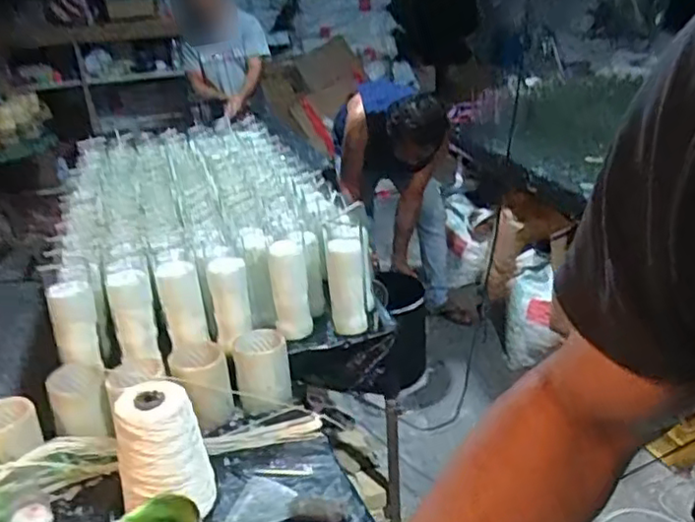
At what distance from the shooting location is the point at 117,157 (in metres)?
1.89

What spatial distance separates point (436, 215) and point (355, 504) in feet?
7.05

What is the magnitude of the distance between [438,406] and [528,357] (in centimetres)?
48.2

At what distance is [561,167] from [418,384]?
35.18 inches

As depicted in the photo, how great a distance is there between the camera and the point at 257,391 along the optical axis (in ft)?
3.45

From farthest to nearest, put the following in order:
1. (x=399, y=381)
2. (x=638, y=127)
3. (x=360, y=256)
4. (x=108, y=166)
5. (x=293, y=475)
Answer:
1. (x=399, y=381)
2. (x=108, y=166)
3. (x=360, y=256)
4. (x=293, y=475)
5. (x=638, y=127)

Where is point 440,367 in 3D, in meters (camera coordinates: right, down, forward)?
(0.348, 0.400, 2.424)

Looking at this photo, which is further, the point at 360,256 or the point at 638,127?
the point at 360,256

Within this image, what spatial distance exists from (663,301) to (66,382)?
0.91 metres

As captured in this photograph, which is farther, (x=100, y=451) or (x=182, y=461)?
(x=100, y=451)

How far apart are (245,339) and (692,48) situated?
85.2 centimetres

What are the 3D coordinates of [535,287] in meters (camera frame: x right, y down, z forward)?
(0.733, 0.102, 2.538)

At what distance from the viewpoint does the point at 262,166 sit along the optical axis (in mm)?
1655

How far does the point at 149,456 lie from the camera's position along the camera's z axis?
0.80m

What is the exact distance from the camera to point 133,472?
0.81m

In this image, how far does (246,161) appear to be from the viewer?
67.07 inches

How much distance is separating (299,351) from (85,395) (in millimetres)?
357

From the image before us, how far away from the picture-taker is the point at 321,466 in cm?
94.2

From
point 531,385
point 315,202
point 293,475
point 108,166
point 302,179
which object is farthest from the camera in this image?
point 108,166

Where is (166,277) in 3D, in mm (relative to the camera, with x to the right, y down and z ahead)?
(-302, 27, 1087)

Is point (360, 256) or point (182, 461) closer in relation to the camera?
point (182, 461)

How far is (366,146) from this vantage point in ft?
7.72

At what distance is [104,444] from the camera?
0.94m
